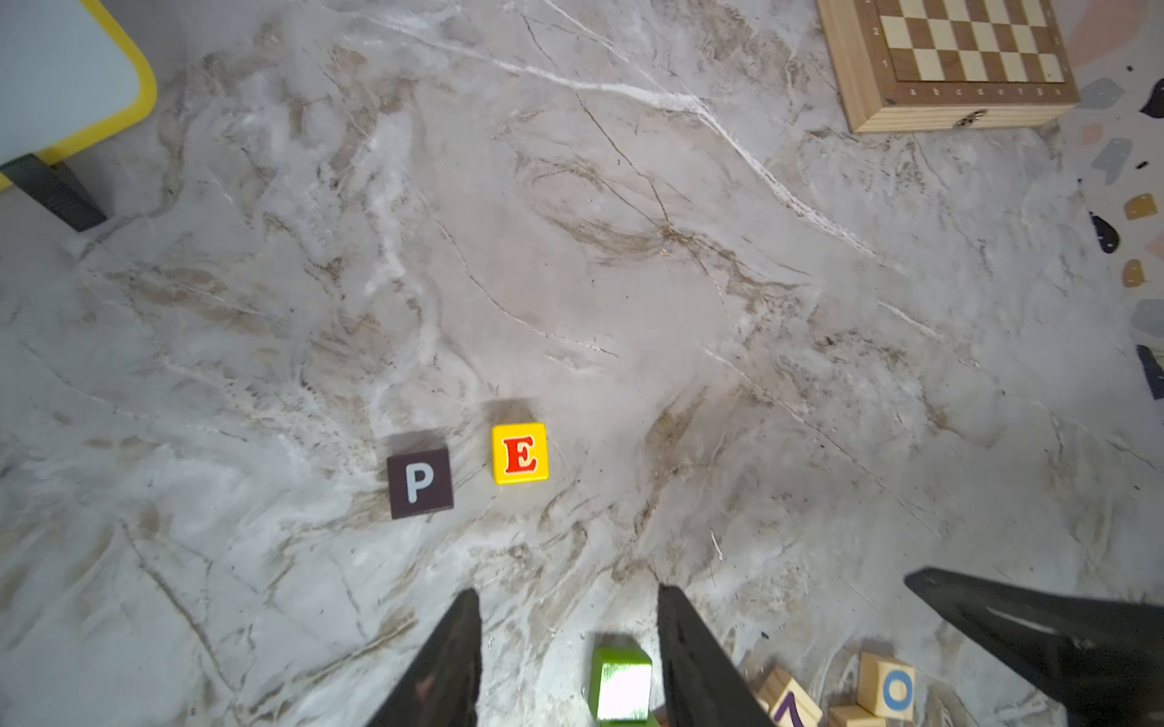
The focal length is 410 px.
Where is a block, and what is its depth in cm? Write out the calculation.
Position in the image: (519, 440)
Edges: (493, 455), (548, 451)
Size in pixels = √((548 − 493)² + (455 − 451)²) = 55 px
Real size ≈ 2.9 cm
Distance from the camera = focal length × real size ÷ size in pixels = 410 × 2.9 ÷ 55 = 21.6 cm
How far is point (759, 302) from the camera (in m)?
0.29
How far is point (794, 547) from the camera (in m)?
0.27
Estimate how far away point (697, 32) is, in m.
0.31
